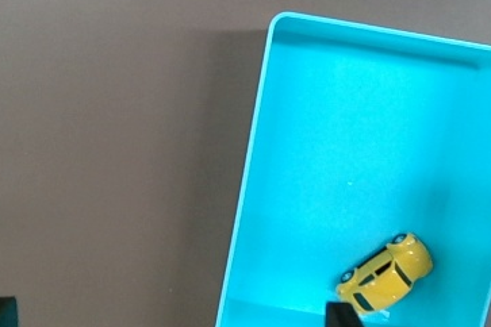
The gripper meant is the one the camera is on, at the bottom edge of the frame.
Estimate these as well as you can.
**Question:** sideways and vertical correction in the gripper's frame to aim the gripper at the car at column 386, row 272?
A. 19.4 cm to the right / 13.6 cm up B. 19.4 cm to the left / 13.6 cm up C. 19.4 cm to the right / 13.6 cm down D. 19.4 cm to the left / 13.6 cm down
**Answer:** C

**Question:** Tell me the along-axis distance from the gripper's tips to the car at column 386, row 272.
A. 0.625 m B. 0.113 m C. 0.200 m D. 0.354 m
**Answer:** D

